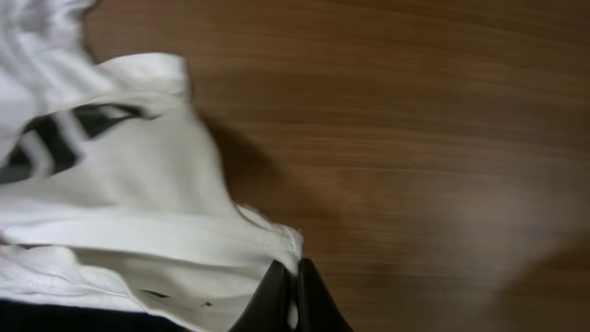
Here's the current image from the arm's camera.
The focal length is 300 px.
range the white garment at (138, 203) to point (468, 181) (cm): 32.7
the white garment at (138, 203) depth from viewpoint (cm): 23.7
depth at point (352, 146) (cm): 31.4
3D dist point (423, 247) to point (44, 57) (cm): 41.7
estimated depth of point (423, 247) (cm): 31.1
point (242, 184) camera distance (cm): 29.5
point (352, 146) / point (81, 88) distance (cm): 26.8
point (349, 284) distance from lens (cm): 29.8
